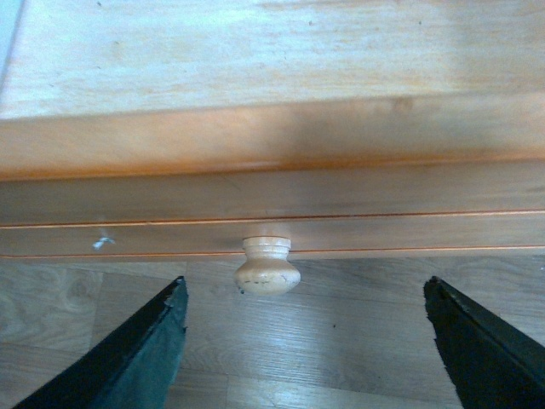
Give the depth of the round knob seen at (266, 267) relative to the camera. 11.9 centimetres
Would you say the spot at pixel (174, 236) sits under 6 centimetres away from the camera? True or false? False
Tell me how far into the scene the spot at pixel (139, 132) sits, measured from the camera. 6.7 centimetres
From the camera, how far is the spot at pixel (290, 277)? 12.0 centimetres
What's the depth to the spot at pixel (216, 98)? 19.0 centimetres
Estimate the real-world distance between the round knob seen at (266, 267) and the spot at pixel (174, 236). 3.5 centimetres
